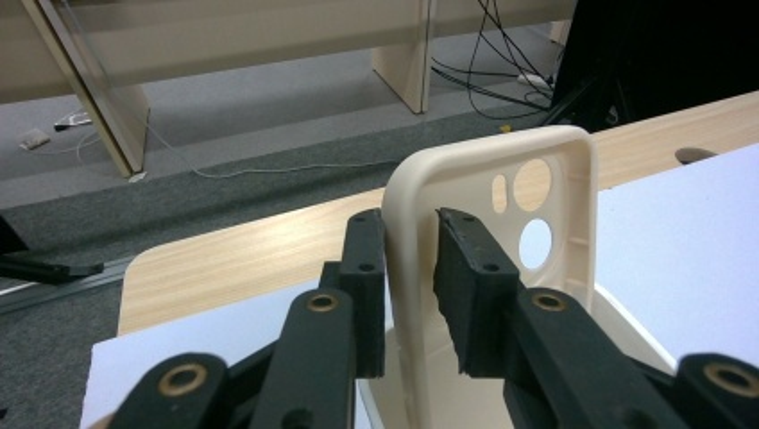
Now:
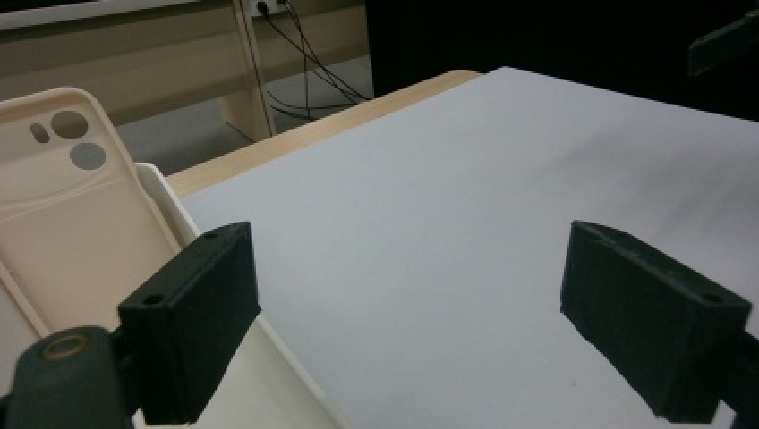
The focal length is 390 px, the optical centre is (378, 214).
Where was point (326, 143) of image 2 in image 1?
[637, 190]
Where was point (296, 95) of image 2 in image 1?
[449, 53]
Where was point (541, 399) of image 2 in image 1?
out of view
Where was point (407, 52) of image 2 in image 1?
[618, 31]
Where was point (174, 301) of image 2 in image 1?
on the gripper
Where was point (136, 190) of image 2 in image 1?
hidden
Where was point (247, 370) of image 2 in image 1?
out of view
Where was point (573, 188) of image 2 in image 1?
out of view
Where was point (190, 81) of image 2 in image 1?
[360, 25]
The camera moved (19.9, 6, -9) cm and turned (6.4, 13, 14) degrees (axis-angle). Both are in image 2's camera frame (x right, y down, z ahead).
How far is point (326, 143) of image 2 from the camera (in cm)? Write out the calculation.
In image 1: (637, 190)
Lens distortion: small
Corrected for the turn = (637, 190) rotated by (-6.4, -13, -14) degrees = (517, 189)
Disparity in x = 517 - 326 = 191 px
Pixels from centre = 517 - 378 = 139 px
Depth = (focal length · move right - pixels from centre · move ahead) / disparity = (390 · 19.9 - 139 · (-9)) / 191 = (7761 - (-1251)) / 191 = 9012 / 191 = 47.2 cm
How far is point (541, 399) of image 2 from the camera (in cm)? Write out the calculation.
In image 1: out of view, so can't triangulate
Estimated depth ≈ 21.0 cm
